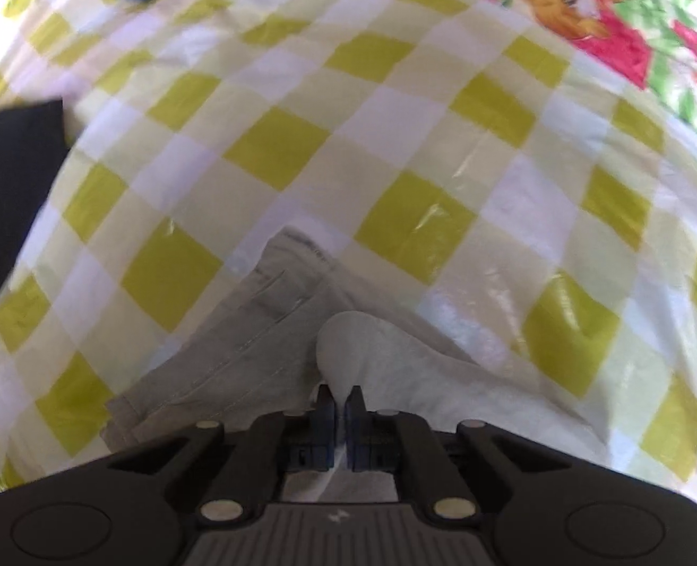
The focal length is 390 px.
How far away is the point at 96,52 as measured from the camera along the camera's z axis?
0.316m

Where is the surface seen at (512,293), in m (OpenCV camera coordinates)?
(0.091, 0.005, 0.205)

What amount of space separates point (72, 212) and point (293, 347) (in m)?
0.225

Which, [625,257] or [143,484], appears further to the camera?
[625,257]

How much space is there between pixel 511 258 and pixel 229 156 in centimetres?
19.2

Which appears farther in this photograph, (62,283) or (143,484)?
(62,283)

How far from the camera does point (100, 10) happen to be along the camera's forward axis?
350mm

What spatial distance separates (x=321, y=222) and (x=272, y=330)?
8.5cm

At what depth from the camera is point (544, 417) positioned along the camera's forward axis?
0.154 metres

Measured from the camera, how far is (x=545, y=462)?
6.4 centimetres

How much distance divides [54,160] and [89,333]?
192 mm

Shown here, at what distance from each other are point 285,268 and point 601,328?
180mm

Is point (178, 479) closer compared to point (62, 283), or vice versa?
point (178, 479)

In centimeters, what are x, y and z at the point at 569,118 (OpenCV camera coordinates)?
(17.6, -13.2, 25.8)

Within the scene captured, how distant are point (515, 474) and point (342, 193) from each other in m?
0.200

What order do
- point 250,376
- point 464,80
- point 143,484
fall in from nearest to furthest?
1. point 143,484
2. point 250,376
3. point 464,80

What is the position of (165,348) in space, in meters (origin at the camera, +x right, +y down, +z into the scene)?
(-0.108, 0.038, 0.213)

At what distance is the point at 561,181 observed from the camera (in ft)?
0.760

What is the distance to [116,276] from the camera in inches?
9.10

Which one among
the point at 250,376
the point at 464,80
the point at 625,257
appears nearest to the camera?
the point at 250,376

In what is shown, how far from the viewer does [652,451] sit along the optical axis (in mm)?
171

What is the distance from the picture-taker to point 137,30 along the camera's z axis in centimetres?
32.5

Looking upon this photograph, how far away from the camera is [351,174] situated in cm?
24.0
